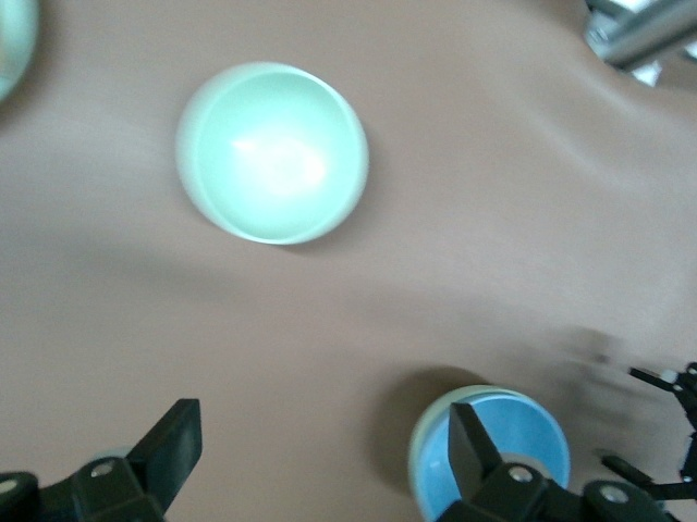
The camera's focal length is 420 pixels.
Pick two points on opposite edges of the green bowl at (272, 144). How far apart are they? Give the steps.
True size ≈ 13.8 cm
Edges: (272, 63), (272, 243)
Size in pixels = 243 − 63 = 180 px
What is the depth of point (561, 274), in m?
0.414
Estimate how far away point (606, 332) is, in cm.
42.4
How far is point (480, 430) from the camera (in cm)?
12.8
